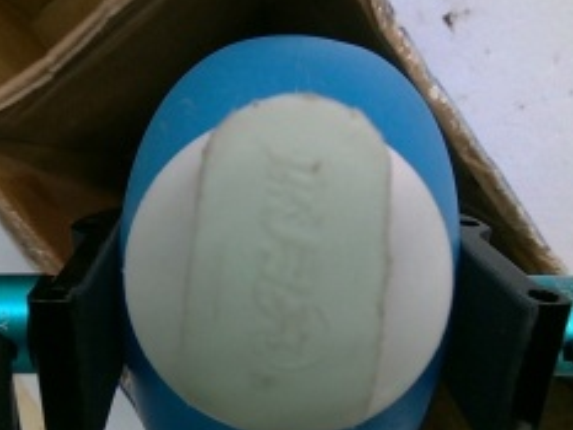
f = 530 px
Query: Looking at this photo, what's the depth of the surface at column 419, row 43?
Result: 281 millimetres
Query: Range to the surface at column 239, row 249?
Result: 67 millimetres
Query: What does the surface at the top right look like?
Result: Pale, whitish, with a small dark mark
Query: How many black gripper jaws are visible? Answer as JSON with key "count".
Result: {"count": 2}
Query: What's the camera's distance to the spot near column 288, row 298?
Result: 68 millimetres
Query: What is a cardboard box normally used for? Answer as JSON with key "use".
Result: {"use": "storing or shipping things"}
